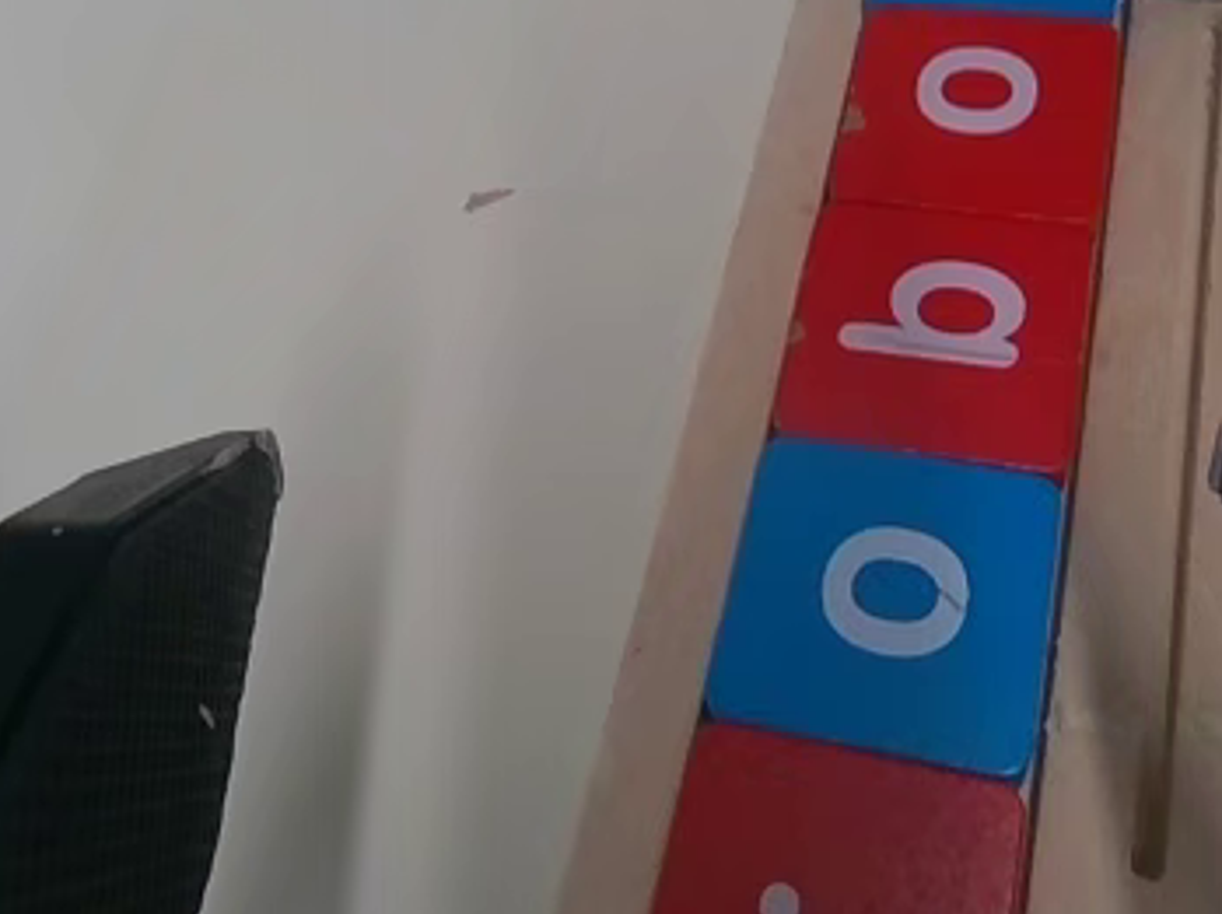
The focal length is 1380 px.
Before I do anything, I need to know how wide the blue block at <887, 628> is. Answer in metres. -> 0.028 metres.
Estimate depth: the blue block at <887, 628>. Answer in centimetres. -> 12.1 centimetres.
